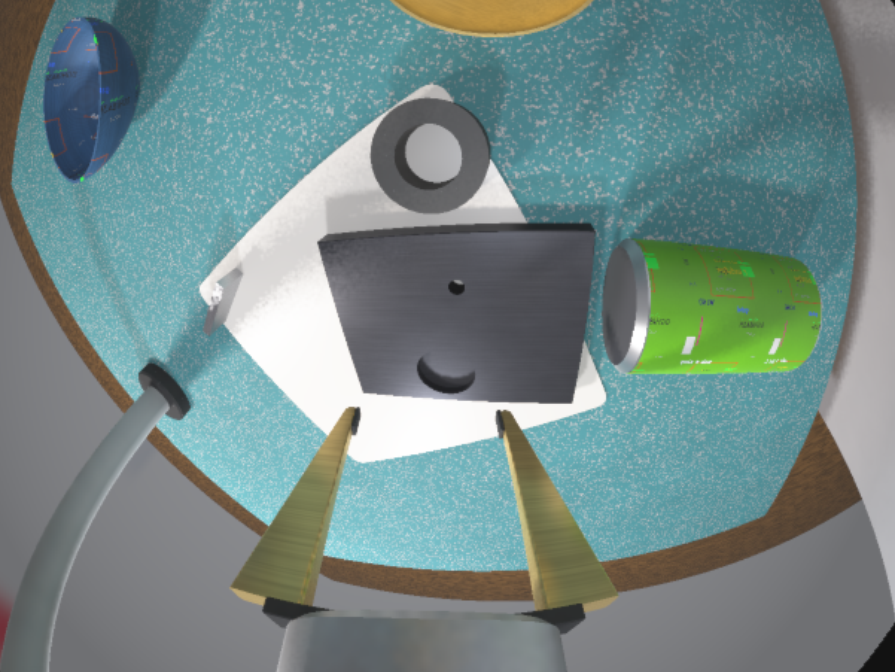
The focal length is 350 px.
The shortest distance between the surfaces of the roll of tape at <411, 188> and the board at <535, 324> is 1.2 cm.
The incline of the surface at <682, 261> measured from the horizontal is 70 deg.
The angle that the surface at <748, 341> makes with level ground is 6 deg.
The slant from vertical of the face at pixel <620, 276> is 0 deg.
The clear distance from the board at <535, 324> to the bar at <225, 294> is 8.3 cm.
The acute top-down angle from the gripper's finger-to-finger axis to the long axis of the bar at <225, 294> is 52 deg.
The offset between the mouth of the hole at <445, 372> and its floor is 0.6 cm.
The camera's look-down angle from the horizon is 52 deg.
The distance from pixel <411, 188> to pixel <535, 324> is 10.0 cm.
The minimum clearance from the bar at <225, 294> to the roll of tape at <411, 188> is 14.0 cm.
